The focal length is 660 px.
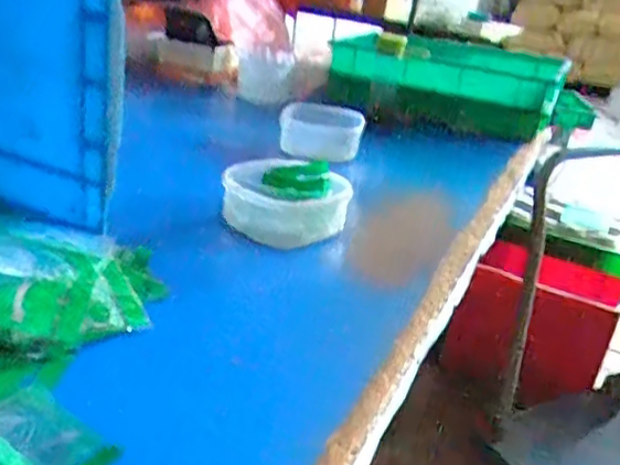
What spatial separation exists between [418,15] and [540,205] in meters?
0.869

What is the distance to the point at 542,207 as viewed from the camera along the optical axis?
6.936 ft

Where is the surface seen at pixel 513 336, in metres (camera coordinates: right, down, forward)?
(0.511, 0.262, 1.662)

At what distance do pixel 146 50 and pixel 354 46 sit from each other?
0.609 meters

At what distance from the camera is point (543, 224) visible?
1.954 meters

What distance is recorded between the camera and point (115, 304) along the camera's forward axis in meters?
0.688

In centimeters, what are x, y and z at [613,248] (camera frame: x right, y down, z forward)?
(87.2, 4.6, 190.0)

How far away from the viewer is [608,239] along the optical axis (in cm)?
192.3

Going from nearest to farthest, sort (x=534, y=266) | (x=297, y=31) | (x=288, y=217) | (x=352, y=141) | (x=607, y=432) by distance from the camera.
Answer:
(x=288, y=217), (x=352, y=141), (x=607, y=432), (x=534, y=266), (x=297, y=31)

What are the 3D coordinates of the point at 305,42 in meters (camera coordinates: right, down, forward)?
(-0.021, -0.797, 2.775)

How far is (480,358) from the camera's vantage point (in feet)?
5.283

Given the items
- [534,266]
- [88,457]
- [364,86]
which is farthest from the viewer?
[364,86]

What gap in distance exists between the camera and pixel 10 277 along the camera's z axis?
0.653 meters

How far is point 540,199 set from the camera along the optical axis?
2.028 meters

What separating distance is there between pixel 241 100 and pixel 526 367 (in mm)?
994

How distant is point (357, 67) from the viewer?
1.985 meters

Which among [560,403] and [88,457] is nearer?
[88,457]

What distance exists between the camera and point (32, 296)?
0.647 metres

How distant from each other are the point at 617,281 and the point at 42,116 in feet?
4.864

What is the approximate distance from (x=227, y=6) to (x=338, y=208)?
50.03 inches

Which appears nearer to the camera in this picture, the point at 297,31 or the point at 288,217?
the point at 288,217

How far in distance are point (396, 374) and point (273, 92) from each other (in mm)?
1194
